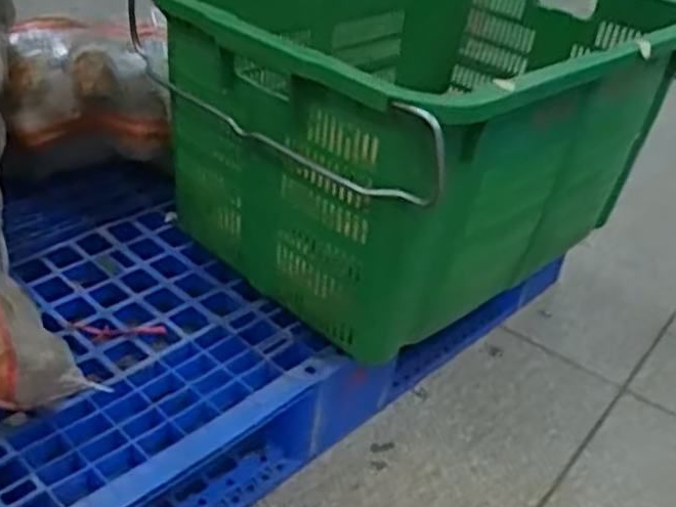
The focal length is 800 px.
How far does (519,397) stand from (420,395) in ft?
0.48

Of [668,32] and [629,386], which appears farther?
[629,386]

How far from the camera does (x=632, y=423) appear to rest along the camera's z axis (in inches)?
46.39

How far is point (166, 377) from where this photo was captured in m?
0.92

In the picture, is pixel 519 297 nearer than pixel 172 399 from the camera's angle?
No

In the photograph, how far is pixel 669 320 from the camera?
4.567 ft

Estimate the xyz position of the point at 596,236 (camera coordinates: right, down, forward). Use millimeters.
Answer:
(493, -35, 1574)

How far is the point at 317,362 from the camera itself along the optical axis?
96.3 cm

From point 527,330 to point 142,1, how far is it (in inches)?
31.96

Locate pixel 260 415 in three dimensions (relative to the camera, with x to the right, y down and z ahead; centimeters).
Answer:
(-8.6, 17.8, 88.5)

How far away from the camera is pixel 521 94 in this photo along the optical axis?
785 mm

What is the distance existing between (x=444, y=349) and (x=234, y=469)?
0.41 m

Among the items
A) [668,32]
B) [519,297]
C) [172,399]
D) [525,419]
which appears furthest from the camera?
[519,297]

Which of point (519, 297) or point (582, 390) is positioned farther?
point (519, 297)

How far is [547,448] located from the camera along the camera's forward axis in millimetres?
1102

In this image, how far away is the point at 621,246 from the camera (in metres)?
1.58

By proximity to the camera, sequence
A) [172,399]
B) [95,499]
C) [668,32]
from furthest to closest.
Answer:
[668,32]
[172,399]
[95,499]

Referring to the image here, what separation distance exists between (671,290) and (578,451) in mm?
502

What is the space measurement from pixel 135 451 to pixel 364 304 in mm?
301

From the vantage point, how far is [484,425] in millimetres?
1122

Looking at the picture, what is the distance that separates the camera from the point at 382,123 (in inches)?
30.34

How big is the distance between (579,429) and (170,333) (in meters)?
0.58

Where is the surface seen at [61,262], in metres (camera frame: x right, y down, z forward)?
(-0.384, 0.013, 1.086)
